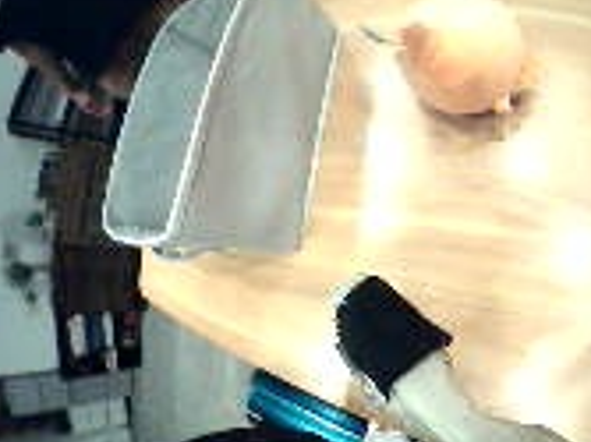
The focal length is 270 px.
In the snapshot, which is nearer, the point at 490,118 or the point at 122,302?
the point at 490,118

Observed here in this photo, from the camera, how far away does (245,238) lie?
250 mm

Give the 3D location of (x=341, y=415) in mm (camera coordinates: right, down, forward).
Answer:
(60, 265, 301)

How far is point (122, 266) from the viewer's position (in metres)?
2.063

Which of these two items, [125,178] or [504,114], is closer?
[504,114]

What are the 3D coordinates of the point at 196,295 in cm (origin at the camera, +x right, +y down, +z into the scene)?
(-17.3, 12.2, 43.6)

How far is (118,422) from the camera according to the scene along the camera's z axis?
2.186 meters

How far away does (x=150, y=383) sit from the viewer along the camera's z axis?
6.811 ft

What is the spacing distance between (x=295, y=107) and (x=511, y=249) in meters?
0.252

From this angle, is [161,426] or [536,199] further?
[161,426]

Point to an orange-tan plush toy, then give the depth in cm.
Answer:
(465, 51), 15.5 cm

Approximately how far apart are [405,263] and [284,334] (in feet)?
0.559

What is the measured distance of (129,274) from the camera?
6.929 feet

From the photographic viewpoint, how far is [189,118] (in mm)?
421

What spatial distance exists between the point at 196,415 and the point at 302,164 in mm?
2104

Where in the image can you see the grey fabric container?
(231,118)

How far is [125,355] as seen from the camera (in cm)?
214.6

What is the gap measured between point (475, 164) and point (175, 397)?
245.2 centimetres

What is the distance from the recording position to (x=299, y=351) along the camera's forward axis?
0.958ft
